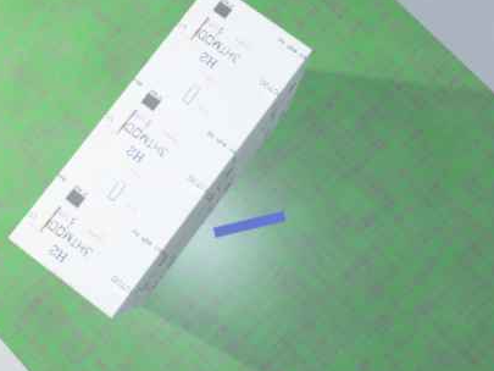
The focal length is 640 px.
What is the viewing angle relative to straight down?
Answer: 8 deg
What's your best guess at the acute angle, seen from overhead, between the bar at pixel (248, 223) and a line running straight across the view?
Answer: 14 deg
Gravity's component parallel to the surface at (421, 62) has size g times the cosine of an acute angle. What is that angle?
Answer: 90 deg
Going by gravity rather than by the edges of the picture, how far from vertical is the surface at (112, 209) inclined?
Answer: 90 deg
